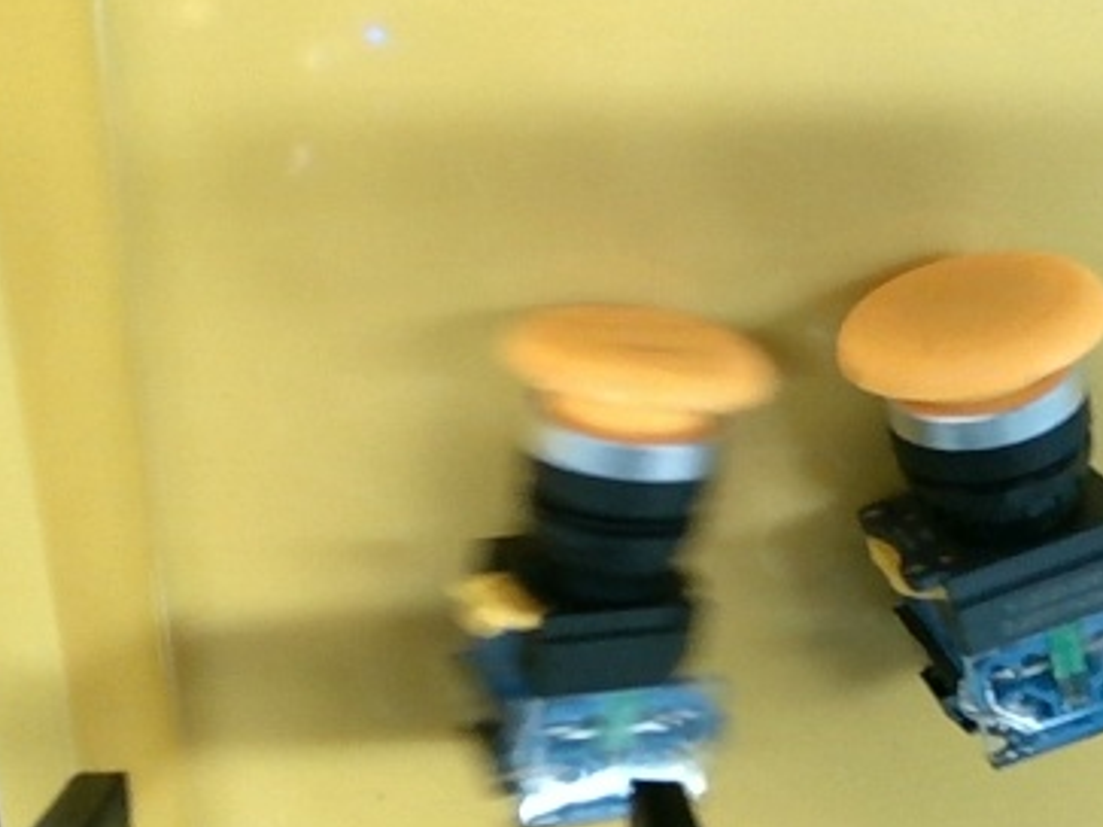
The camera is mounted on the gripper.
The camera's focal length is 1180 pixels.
**Give the true size of the orange-yellow cap at 630,372 along its longest axis. A rough figure will do.**
4 cm

